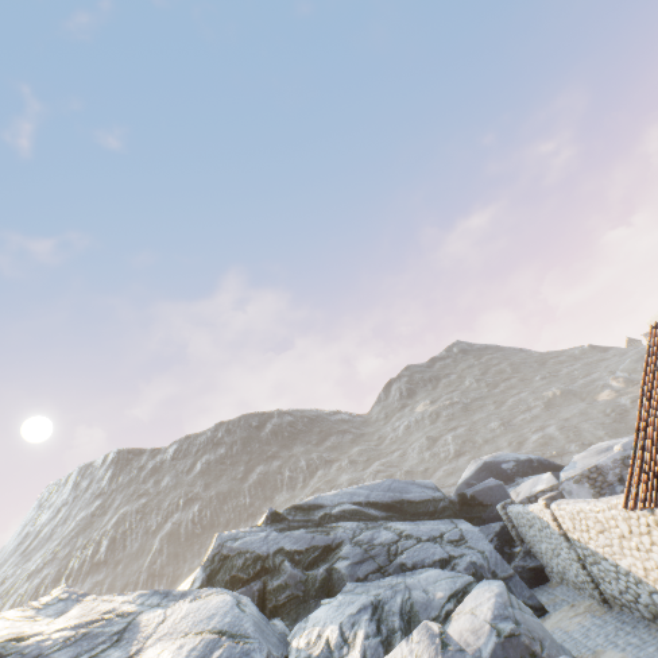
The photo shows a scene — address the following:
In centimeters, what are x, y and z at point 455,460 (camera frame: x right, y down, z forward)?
(1937, 2048, 6502)

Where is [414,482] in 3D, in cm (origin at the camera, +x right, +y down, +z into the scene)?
(477, 860, 2353)

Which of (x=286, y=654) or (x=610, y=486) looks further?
(x=610, y=486)

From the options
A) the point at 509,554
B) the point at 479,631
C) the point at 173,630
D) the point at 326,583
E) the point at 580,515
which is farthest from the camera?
the point at 509,554

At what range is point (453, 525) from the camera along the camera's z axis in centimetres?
1774

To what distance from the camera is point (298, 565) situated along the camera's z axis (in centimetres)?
1678

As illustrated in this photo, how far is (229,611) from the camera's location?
10.7 m

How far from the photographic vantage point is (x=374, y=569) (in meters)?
15.2

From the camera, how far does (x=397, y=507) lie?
2087 centimetres

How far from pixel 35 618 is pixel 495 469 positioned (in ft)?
83.9

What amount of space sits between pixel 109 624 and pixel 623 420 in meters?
59.4

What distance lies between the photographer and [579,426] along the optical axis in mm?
55560

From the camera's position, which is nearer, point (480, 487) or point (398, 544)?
point (398, 544)

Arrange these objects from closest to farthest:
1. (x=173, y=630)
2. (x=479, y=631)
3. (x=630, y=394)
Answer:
1. (x=479, y=631)
2. (x=173, y=630)
3. (x=630, y=394)

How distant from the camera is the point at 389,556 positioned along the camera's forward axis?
1589 cm

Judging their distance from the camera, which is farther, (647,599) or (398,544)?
(398,544)

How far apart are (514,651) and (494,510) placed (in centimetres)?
1404

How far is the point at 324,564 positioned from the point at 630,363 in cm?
7744

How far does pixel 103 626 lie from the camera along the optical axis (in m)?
11.0

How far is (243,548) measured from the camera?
17.8 meters

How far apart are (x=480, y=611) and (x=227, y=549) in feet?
39.4

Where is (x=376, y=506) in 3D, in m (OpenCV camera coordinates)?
(2.38, 8.83, 20.88)

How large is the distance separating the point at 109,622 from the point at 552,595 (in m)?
14.6
